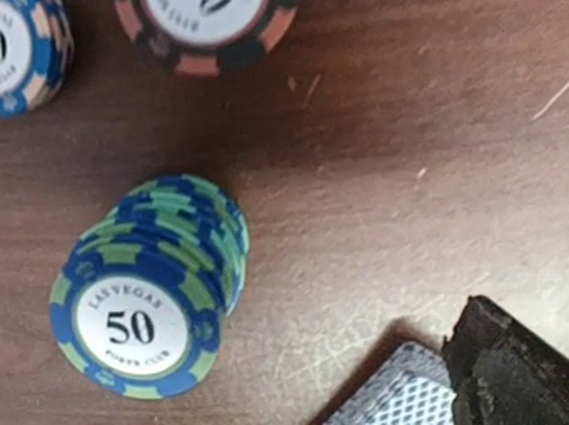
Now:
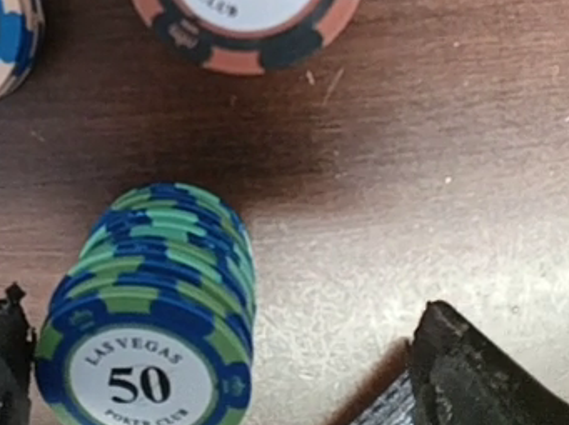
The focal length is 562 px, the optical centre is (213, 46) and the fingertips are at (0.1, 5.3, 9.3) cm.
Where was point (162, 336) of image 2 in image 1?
[146, 284]
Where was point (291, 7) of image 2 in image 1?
[239, 21]
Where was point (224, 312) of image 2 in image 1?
[197, 268]
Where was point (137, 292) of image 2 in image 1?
[127, 247]
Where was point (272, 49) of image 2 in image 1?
[227, 54]
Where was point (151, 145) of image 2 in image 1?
[160, 143]
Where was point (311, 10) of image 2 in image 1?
[255, 23]
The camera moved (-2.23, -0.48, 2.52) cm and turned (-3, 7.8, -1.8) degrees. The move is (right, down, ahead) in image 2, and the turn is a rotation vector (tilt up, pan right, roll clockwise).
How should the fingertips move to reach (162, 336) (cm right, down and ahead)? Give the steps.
Same point in image 1: (146, 284)
Lens distortion: large, but it mostly cancels out here
Corrected for the turn = (146, 284) rotated by (3, -7.8, 1.8) degrees = (62, 252)
Parallax in x = 62 - 162 = -100 px
Pixels from centre = 62 - 213 = -151 px
Depth = (focal length · move right - pixels from centre · move ahead) / parallax = (562 · (-2.23) - (-151) · 2.52) / (-100) = (-1253.26 - (-380.52)) / (-100) = -872.74 / (-100) = 8.7 cm
Right of the camera ≈ -0.9 cm
Down from the camera ≈ 4.9 cm
Offset = (right, down, depth) - fingertips = (-0.9, 4.9, 8.7) - (0.1, 5.3, 9.3) = (-1.0, -0.4, -0.6) cm
Is that point where the fingertips would close? yes
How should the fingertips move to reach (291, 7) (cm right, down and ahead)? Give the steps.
Same point in image 1: (239, 21)
Lens distortion: small
Corrected for the turn = (239, 21) rotated by (3, -7.8, 1.8) degrees = (164, -9)
Parallax in x = 164 - 291 = -127 px
Pixels from centre = 164 - 213 = -49 px
Depth = (focal length · move right - pixels from centre · move ahead) / parallax = (562 · (-2.23) - (-49) · 2.52) / (-127) = (-1253.26 - (-123.48)) / (-127) = -1129.78 / (-127) = 8.9 cm
Right of the camera = (x - centre x) · depth / focal length = (291 - 213) · 8.9 / 562 = 1.2 cm
Down from the camera = (y - centre y) · depth / focal length = (7 - 46) · 8.9 / 562 = -0.6 cm
Offset = (right, down, depth) - fingertips = (1.2, -0.6, 8.9) - (0.1, 5.3, 9.3) = (1.1, -5.9, -0.4) cm
Is that point where the fingertips would close? no
